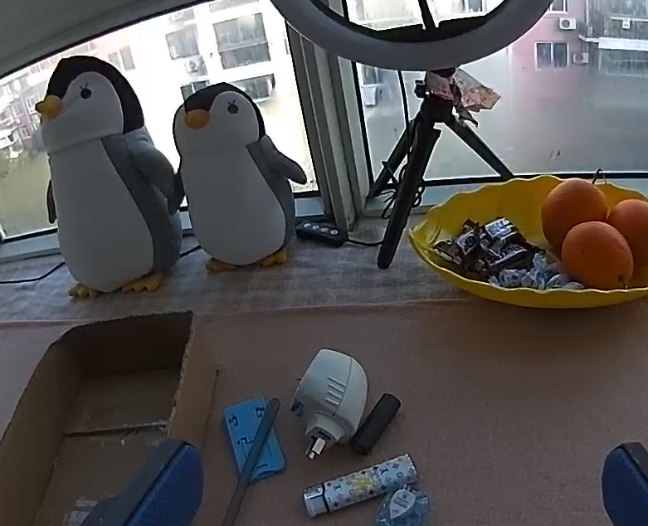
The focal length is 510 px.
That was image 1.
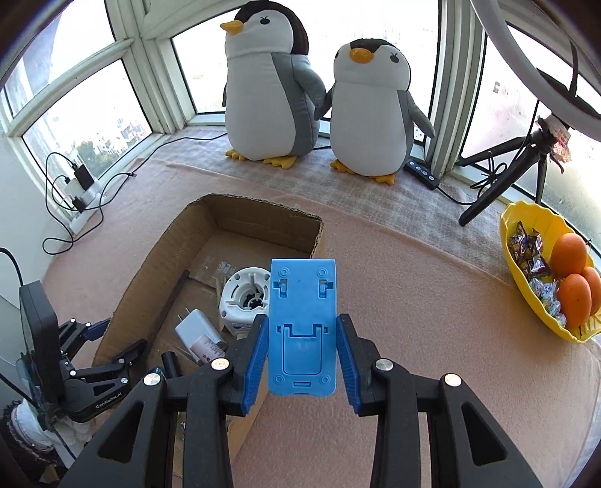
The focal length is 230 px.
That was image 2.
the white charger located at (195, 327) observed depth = 21 centimetres
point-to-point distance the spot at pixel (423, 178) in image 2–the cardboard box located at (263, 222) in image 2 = 26 centimetres
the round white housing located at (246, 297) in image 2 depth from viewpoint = 20 centimetres
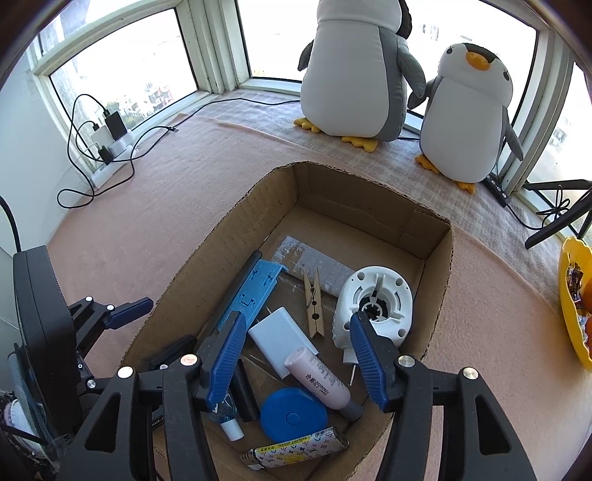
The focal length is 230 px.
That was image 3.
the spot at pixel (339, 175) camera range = 19 centimetres
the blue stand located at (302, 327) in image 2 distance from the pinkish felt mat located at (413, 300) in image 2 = 16 centimetres
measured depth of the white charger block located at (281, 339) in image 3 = 16 centimetres
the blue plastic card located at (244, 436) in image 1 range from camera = 40 centimetres
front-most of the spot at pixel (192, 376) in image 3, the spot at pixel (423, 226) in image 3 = the spot at pixel (192, 376) in image 3
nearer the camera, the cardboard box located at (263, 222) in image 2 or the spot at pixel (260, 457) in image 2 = the spot at pixel (260, 457) in image 2
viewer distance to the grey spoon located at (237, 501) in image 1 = 35 centimetres
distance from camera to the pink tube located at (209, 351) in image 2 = 18 centimetres
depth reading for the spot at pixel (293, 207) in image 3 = 25 centimetres
